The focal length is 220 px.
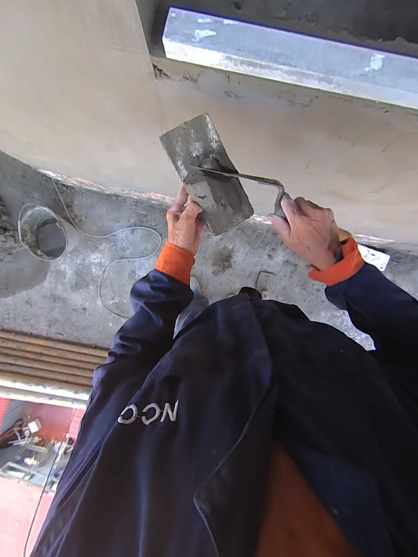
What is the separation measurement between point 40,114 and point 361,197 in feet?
3.234

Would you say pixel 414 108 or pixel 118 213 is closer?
pixel 414 108

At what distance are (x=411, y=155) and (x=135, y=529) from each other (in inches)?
28.85

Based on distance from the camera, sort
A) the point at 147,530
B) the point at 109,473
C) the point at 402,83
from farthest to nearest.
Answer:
1. the point at 402,83
2. the point at 109,473
3. the point at 147,530

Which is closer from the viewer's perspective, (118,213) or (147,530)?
(147,530)

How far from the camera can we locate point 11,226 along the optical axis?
1374 millimetres

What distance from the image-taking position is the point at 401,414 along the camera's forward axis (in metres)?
0.195

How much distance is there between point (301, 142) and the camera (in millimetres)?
509

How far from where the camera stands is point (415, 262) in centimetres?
141.3

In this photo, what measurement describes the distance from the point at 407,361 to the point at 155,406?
33.8cm

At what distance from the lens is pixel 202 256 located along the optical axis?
4.560 feet

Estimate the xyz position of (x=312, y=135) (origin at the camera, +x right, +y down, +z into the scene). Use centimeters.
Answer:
(22.2, -30.6, 48.0)

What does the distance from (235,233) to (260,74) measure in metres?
1.033

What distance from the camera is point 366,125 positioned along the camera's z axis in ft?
1.360

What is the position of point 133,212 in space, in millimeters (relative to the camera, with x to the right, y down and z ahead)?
(-460, -403, 1370)

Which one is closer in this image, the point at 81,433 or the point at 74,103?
the point at 81,433

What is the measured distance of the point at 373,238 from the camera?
123.1cm

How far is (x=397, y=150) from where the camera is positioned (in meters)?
0.471

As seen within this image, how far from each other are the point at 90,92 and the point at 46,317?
4.422ft

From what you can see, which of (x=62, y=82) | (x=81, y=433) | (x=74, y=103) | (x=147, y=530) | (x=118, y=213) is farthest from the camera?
(x=118, y=213)

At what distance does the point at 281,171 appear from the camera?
64.6 centimetres

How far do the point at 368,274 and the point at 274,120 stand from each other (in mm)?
347

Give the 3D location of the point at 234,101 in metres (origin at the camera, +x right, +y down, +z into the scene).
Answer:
(0.047, -0.333, 0.421)
